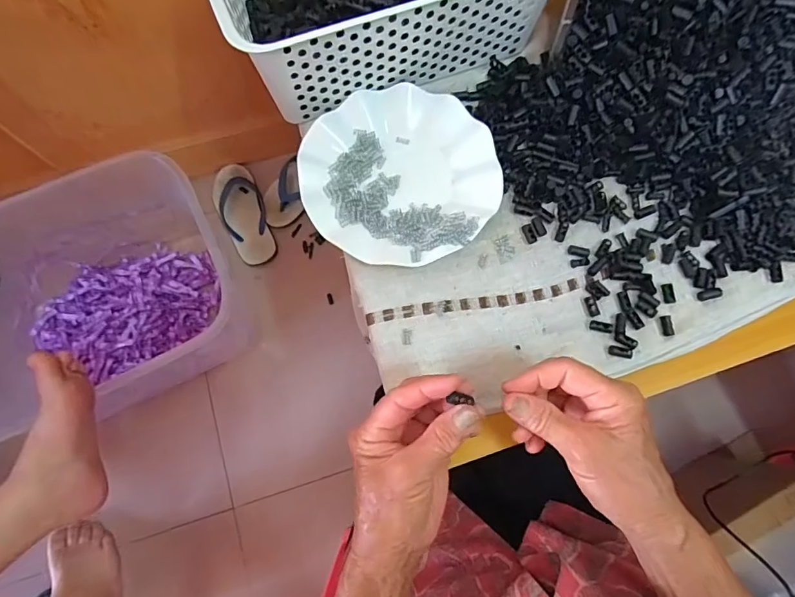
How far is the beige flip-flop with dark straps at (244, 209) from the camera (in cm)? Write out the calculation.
Endpoints: (224, 166), (265, 263)
True span ≈ 22.8 cm
Span in the image = √((265 - 224)² + (263 - 166)²) = 105 px
Focal length ≈ 450 px
Distance = focal length · true span / span in the image = 450 · 22.8 / 105 = 97.7 cm
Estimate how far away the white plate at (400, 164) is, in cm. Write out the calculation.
Endpoints: (297, 172), (502, 172)
True span ≈ 19.7 cm
Span in the image = 502 - 297 = 205 px
Distance = focal length · true span / span in the image = 450 · 19.7 / 205 = 43.2 cm
